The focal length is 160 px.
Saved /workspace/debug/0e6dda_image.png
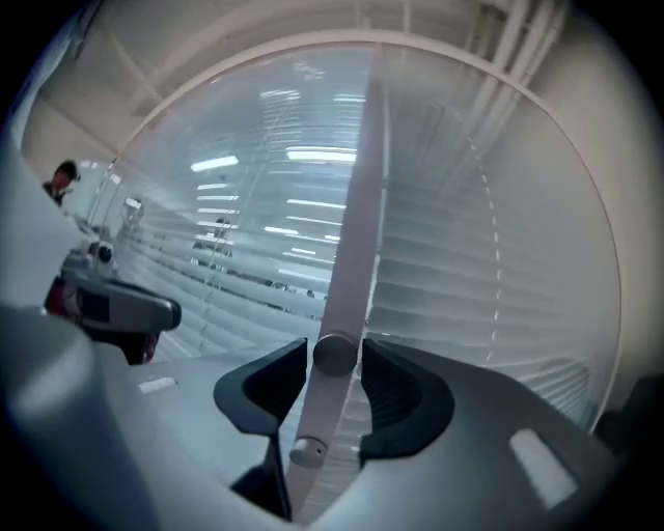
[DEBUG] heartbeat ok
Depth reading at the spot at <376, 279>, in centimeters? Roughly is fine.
About 14 centimeters.
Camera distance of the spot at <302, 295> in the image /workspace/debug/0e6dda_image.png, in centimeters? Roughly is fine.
About 15 centimeters.
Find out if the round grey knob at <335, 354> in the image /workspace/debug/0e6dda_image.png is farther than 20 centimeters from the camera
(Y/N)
N.
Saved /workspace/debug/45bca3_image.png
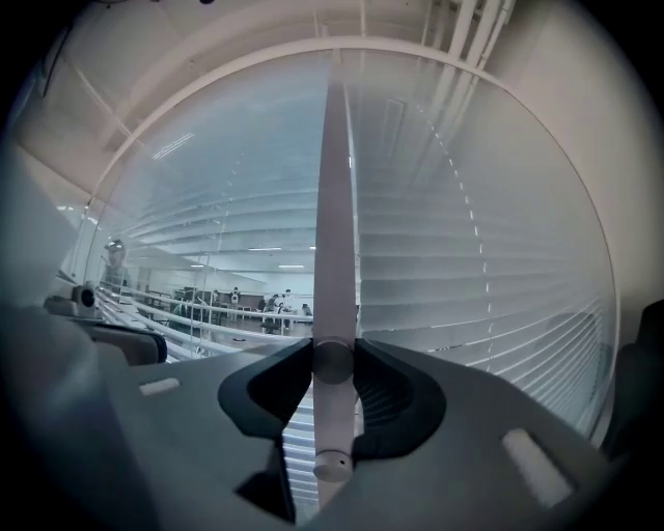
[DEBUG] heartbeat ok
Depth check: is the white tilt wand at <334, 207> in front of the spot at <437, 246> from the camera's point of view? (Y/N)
Y.
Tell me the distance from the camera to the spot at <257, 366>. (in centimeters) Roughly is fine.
About 6 centimeters.
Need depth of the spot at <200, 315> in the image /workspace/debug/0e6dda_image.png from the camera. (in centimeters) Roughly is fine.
About 16 centimeters.
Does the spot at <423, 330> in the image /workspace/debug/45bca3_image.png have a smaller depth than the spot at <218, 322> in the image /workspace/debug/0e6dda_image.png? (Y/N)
Y.
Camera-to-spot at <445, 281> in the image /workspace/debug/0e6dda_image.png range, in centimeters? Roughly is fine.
About 14 centimeters.
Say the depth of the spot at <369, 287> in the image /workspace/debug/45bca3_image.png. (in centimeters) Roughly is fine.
About 14 centimeters.
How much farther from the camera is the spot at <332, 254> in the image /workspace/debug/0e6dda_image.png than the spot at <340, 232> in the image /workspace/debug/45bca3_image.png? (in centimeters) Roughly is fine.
5 centimeters.
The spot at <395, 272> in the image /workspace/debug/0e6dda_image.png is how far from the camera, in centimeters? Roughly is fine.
About 14 centimeters.
